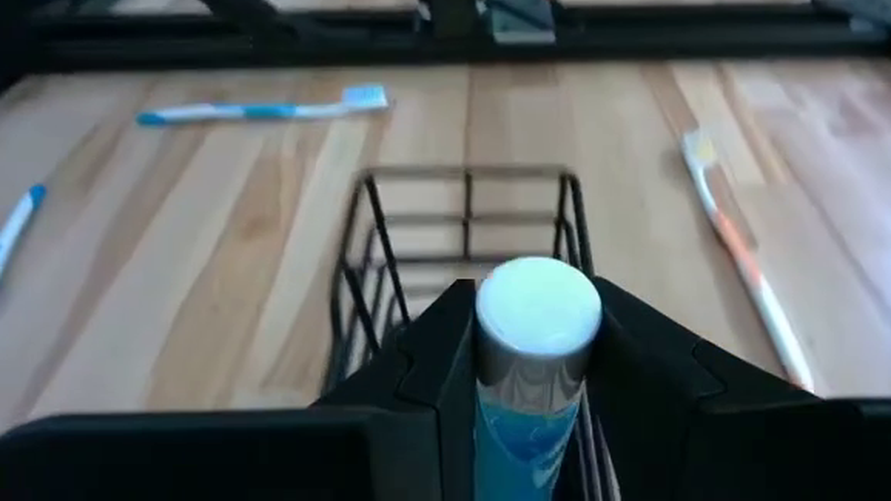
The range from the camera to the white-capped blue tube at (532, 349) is 9.5 centimeters.
